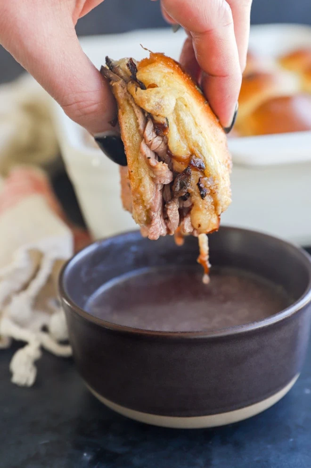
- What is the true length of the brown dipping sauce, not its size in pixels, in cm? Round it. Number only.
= 9
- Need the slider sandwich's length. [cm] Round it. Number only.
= 8
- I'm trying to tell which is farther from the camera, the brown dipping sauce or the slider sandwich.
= brown dipping sauce
